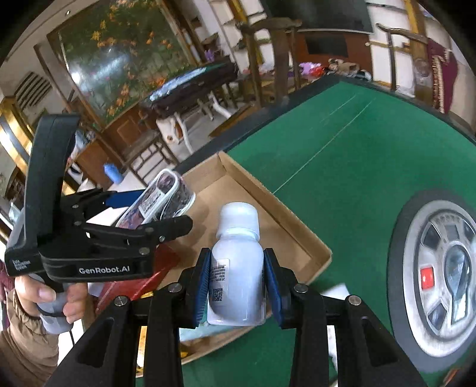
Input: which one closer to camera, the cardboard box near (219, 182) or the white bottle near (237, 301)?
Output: the white bottle
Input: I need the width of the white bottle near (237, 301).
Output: about 3.1 cm
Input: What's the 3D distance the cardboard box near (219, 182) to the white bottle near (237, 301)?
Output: about 20.4 cm
